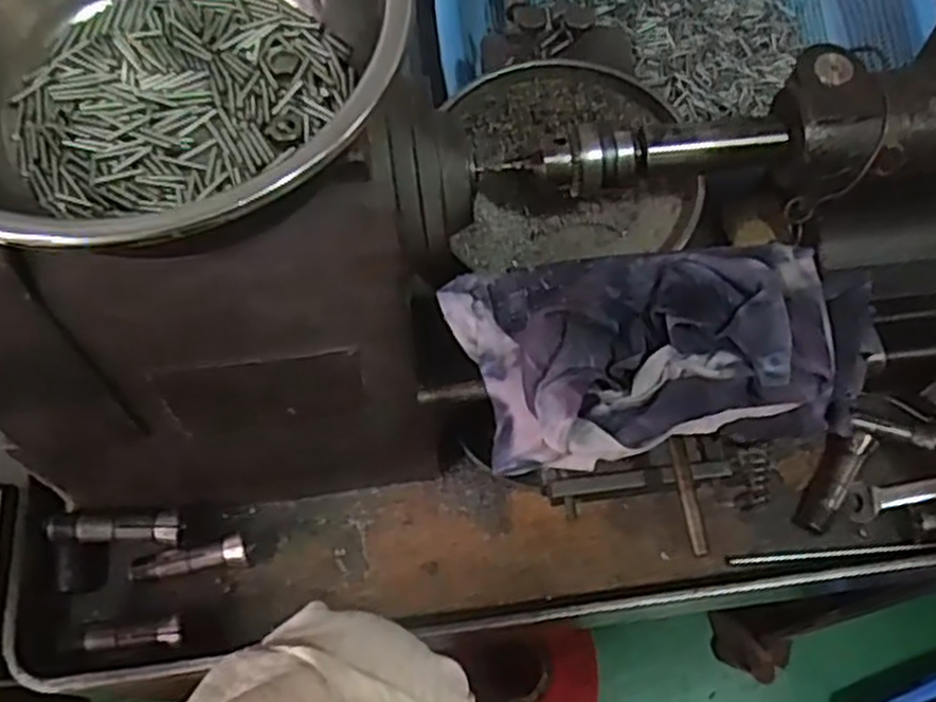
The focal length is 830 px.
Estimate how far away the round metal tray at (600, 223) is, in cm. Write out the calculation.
Opposite edges: (476, 185), (705, 185)
Actual size ≈ 12.5 cm
Apparent size = 705 - 476 = 229 px
Depth = focal length * actual size / apparent size = 830 * 12.5 / 229 = 45.3 cm
